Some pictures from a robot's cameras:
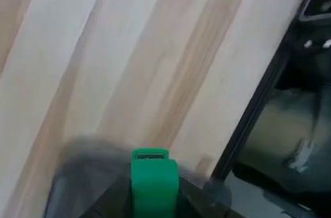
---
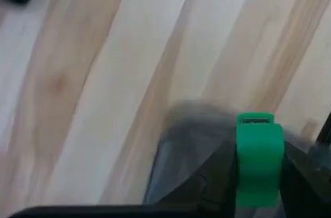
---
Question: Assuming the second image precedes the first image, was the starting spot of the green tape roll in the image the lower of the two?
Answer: No

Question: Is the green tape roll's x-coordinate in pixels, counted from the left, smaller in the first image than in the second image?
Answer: Yes

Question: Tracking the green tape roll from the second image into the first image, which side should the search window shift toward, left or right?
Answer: Left

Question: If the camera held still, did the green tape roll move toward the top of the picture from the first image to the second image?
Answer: Yes

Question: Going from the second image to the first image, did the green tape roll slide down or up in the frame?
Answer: Down

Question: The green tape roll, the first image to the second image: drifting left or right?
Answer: Right

